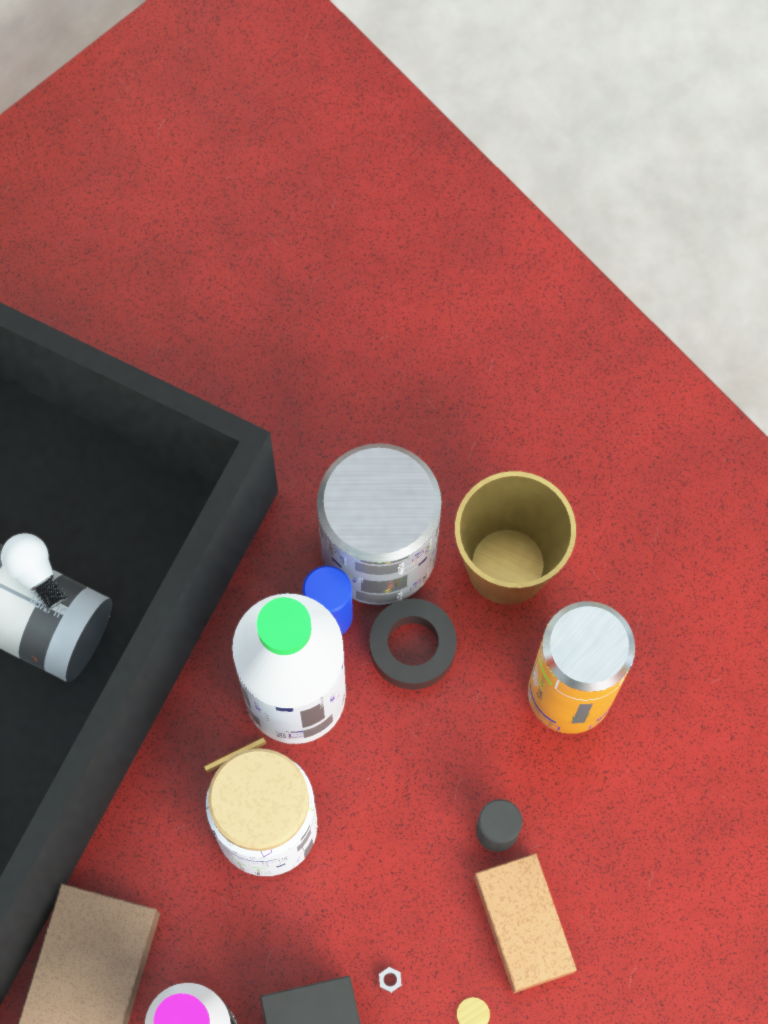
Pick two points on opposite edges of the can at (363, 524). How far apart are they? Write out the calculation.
Actual size ≈ 7.1 cm
Edge pixels: (319, 524), (438, 524)
Size in the image = 438 - 319 = 119 px
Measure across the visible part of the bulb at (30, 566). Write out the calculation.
Actual size ≈ 4.8 cm
Edge pixels: (12, 538), (56, 605)
Size in the image = sqrt((56 - 12)^2 + (605 - 538)^2) = 80 px
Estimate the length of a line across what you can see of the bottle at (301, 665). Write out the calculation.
Actual size ≈ 6.0 cm
Edge pixels: (240, 681), (343, 655)
Size in the image = sqrt((343 - 240)^2 + (681 - 655)^2) = 106 px
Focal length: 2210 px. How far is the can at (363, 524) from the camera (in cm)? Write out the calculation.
Depth = focal length * actual size / size in the image = 2210 * 7.1 / 119 = 131.9 cm
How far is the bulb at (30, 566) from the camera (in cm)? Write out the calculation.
Depth = focal length * actual size / size in the image = 2210 * 4.8 / 80 = 132.6 cm
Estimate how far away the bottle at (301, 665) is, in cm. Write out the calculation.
Depth = focal length * actual size / size in the image = 2210 * 6.0 / 106 = 125.1 cm
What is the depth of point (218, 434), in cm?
132.2
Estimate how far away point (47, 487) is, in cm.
142.7
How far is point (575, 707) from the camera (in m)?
1.305
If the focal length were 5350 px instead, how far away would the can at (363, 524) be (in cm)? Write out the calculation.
Depth = focal length * actual size / size in the image = 5350 * 7.1 / 119 = 319.2 cm
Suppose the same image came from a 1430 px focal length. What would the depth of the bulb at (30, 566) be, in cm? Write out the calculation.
Depth = focal length * actual size / size in the image = 1430 * 4.8 / 80 = 85.8 cm
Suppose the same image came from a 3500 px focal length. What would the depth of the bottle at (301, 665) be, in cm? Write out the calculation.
Depth = focal length * actual size / size in the image = 3500 * 6.0 / 106 = 198.1 cm
